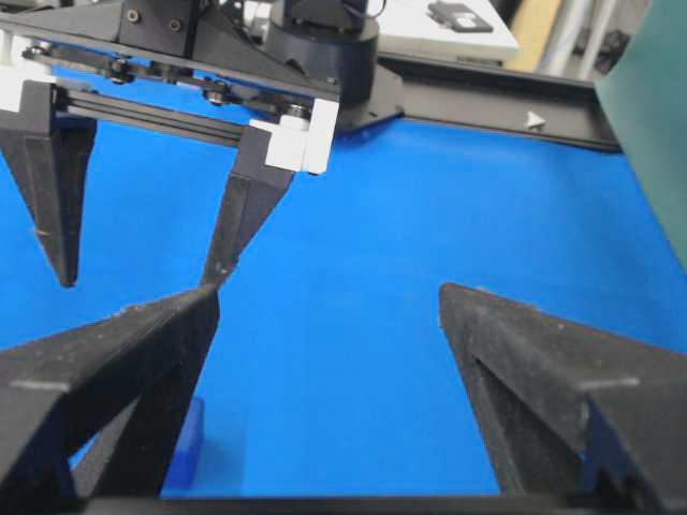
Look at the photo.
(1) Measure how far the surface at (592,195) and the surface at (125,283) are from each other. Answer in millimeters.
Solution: 468
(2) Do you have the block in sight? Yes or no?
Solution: Yes
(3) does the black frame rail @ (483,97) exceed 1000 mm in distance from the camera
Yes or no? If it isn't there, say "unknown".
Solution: No
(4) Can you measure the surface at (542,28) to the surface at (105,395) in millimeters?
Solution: 2663
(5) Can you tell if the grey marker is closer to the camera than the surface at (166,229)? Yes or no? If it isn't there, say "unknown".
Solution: unknown
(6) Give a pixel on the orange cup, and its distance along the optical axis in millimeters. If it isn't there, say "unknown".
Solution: unknown
